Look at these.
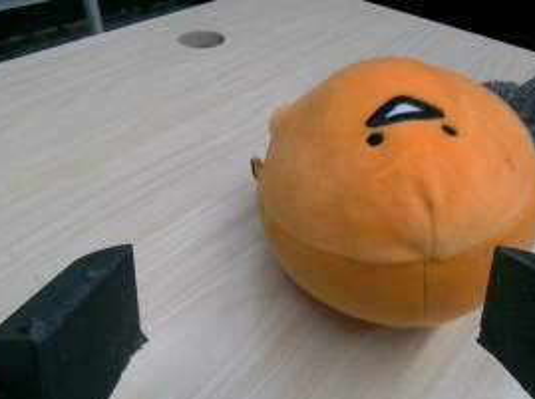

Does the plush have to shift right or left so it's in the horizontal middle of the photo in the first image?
left
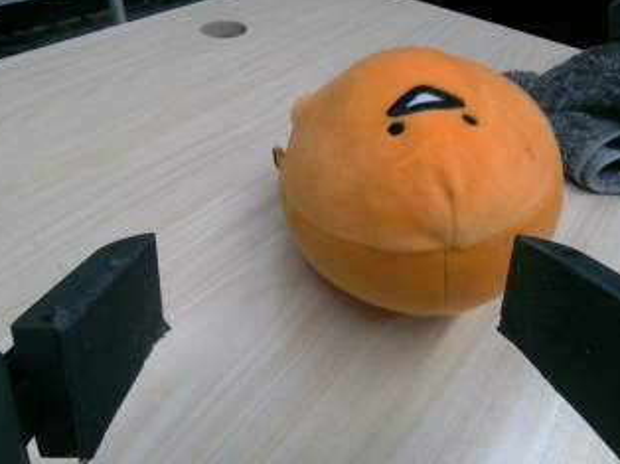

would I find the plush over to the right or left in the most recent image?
right
